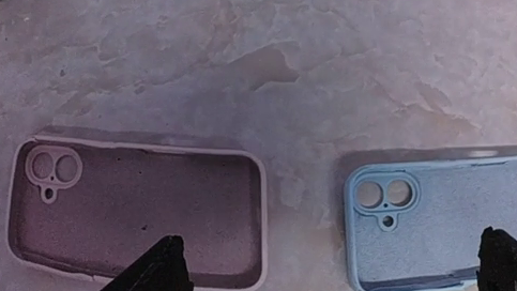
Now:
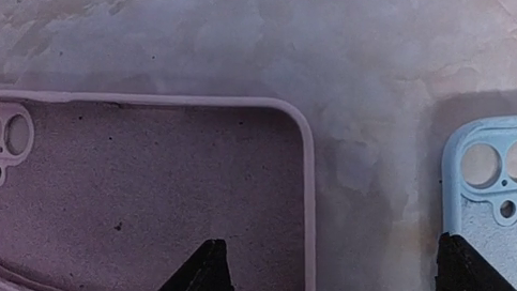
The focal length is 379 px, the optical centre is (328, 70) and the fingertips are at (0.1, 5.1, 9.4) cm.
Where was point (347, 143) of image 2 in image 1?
[286, 179]
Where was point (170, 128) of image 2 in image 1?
[179, 167]
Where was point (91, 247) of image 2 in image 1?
[123, 242]
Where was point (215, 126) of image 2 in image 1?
[208, 167]
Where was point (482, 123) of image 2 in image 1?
[366, 167]
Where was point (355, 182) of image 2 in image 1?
[291, 202]
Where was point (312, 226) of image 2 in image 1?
[265, 228]
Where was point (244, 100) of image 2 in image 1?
[226, 151]
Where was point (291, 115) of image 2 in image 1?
[254, 160]
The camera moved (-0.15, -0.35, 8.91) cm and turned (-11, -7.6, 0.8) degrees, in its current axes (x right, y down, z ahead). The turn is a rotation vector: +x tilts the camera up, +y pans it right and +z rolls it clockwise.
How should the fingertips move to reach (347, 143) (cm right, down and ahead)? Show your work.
Same point in image 1: (286, 179)
Lens distortion: too large to triangulate
Depth ≈ 12.3 cm
Right of the camera = (x - centre x) × depth / focal length = (347 - 328) × 12.3 / 379 = 0.6 cm
Down from the camera = (y - centre y) × depth / focal length = (143 - 70) × 12.3 / 379 = 2.4 cm
Offset = (right, down, depth) - fingertips = (0.6, 2.4, 12.3) - (0.1, 5.1, 9.4) = (0.5, -2.7, 2.9) cm
Between the fingers? no
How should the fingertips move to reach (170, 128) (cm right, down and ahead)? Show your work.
Same point in image 1: (179, 167)
Lens distortion: too large to triangulate
Depth ≈ 11.7 cm
Right of the camera ≈ -5.2 cm
Down from the camera ≈ 1.9 cm
Offset = (right, down, depth) - fingertips = (-5.2, 1.9, 11.7) - (0.1, 5.1, 9.4) = (-5.3, -3.2, 2.3) cm
Between the fingers? no
